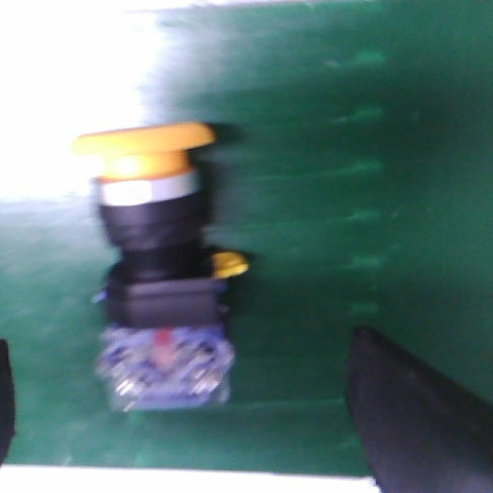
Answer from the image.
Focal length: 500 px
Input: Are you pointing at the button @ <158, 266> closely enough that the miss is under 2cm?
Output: yes
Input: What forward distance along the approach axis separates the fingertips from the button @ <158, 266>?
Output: about 5.2cm
